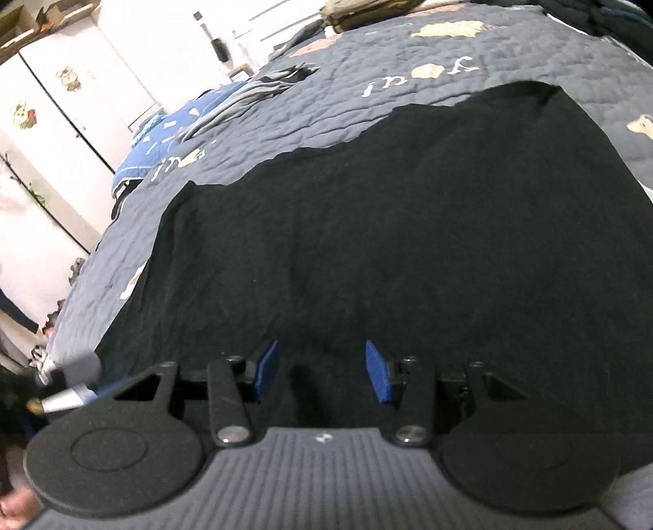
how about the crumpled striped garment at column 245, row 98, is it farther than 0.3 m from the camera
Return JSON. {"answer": true}
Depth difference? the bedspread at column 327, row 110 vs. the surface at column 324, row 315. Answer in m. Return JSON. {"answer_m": 0.261}
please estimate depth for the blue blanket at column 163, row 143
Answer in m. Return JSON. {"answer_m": 0.890}
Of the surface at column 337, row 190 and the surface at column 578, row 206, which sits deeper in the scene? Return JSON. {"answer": "surface at column 337, row 190"}
